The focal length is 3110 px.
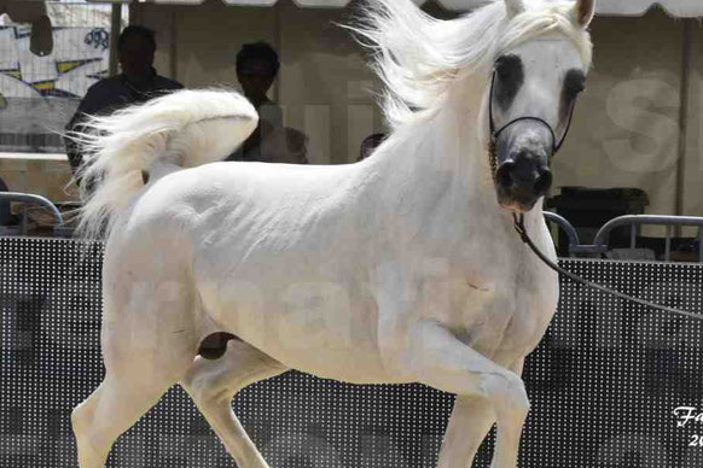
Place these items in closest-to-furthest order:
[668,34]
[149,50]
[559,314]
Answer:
[559,314], [149,50], [668,34]

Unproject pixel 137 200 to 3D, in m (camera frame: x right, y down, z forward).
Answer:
(-0.80, -0.12, 11.64)

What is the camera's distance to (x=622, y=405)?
44.9 ft

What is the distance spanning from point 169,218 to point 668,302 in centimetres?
309

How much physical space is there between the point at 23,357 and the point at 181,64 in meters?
9.28

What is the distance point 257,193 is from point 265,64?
7528 millimetres

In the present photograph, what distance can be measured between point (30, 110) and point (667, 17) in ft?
69.7

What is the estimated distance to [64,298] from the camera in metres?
14.3

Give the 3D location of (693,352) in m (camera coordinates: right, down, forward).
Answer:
(1.50, 0.52, 13.58)

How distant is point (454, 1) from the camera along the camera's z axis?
1583 centimetres

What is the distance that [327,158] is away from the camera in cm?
2282

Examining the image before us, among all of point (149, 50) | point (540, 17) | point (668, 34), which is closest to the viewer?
point (540, 17)

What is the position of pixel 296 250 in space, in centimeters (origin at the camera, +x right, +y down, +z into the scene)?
(-18, 5, 1033)

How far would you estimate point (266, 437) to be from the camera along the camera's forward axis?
46.8ft

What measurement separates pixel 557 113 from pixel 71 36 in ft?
120

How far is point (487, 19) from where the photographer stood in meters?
9.43

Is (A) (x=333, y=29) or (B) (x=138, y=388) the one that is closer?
(B) (x=138, y=388)

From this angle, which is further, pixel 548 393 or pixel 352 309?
pixel 548 393

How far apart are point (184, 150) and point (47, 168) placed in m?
19.8

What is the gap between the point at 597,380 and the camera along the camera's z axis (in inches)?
540

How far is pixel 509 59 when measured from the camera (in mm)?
8998

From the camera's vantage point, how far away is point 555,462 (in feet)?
45.6
